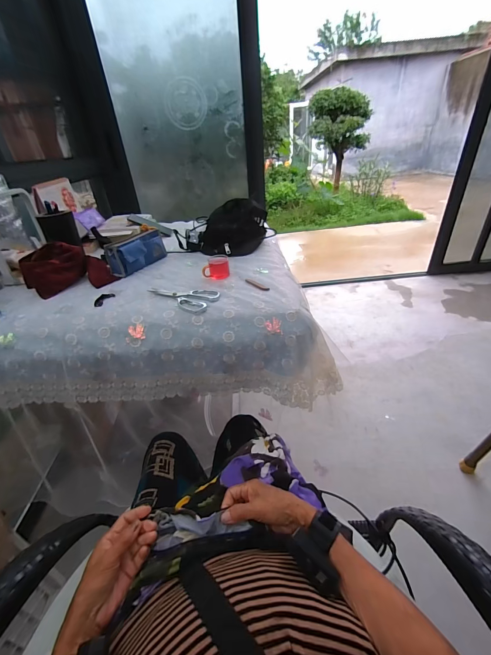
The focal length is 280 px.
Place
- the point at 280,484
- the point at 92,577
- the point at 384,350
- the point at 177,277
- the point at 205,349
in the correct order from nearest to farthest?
the point at 92,577 → the point at 280,484 → the point at 205,349 → the point at 177,277 → the point at 384,350

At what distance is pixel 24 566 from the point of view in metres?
0.349

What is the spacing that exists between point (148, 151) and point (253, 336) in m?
1.862

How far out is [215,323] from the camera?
59.7cm

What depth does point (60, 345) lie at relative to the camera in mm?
587

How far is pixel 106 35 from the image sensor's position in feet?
4.996

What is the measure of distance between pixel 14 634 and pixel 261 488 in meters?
0.747

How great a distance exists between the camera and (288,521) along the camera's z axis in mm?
419

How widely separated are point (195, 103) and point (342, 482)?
2120 mm

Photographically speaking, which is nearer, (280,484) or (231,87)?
(280,484)

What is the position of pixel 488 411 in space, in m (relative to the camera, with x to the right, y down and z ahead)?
(1.011, 0.349, 1.174)

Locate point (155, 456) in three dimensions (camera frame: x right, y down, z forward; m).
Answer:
(-0.195, 0.282, 0.616)

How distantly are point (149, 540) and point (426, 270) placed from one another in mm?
2572

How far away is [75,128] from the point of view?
5.558 ft

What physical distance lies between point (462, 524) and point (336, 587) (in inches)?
32.42

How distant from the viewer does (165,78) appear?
1.752 metres

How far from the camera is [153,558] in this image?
0.427 m

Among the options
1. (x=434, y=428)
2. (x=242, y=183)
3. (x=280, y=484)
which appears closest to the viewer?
(x=280, y=484)

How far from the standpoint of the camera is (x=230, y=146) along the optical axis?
1.849m

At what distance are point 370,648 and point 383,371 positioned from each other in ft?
4.241

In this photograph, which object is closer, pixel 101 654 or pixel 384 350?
pixel 101 654

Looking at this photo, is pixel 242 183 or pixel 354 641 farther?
pixel 242 183

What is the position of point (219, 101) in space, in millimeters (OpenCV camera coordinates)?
(-157, -1362, 1701)
